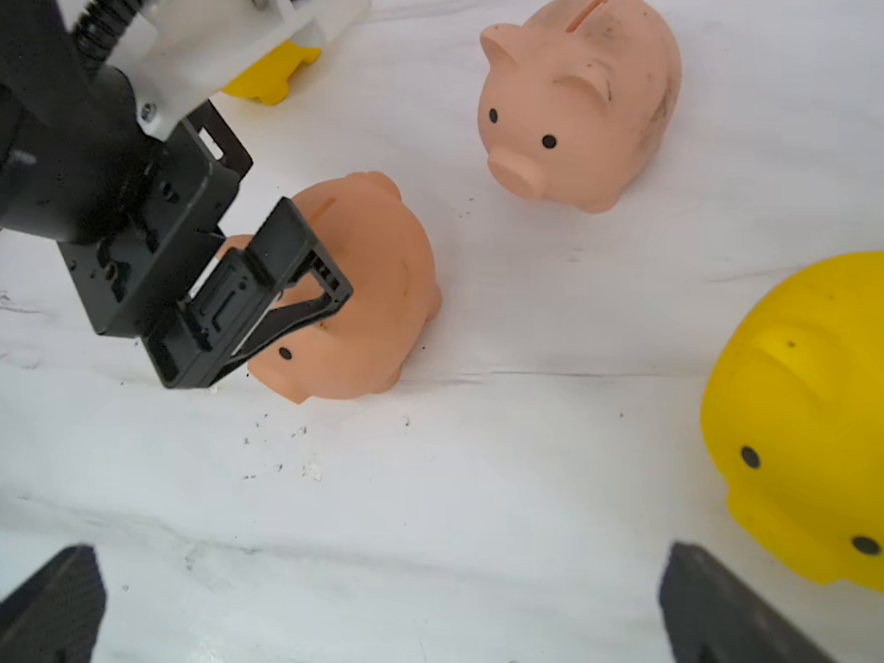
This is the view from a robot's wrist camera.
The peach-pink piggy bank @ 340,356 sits 19.0 cm from the gripper's fingertips.
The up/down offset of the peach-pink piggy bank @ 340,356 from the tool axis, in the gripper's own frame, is 8.0 cm down.
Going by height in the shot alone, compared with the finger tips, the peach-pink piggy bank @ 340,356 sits higher.
